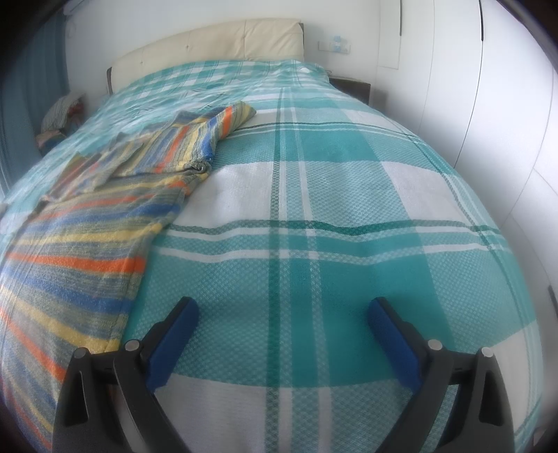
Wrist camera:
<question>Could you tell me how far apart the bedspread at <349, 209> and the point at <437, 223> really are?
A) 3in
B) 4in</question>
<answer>A) 3in</answer>
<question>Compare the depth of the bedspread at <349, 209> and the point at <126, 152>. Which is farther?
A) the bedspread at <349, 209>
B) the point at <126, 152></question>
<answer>B) the point at <126, 152></answer>
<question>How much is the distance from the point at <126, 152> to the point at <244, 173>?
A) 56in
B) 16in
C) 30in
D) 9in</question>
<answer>D) 9in</answer>
